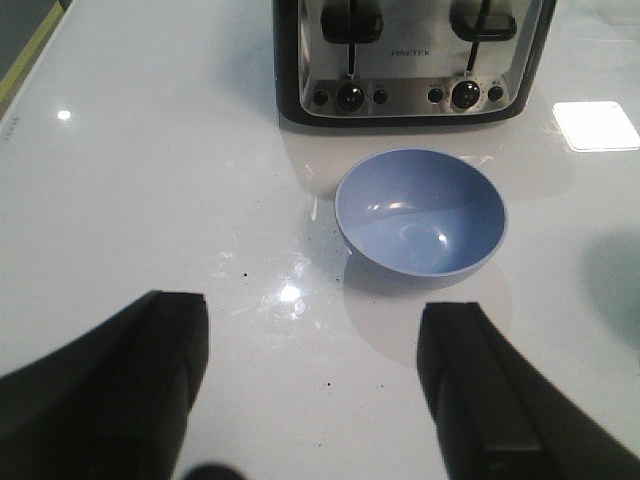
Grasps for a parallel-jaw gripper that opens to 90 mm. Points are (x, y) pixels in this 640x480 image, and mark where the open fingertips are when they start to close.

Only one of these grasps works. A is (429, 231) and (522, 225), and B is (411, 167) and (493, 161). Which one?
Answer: A

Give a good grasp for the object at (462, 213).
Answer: [[408, 322], [415, 263]]

